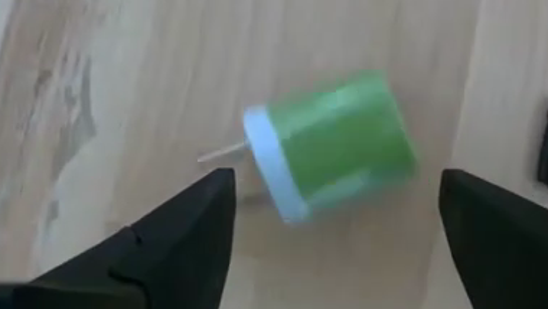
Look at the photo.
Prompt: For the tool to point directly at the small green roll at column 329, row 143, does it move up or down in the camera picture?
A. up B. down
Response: A. up

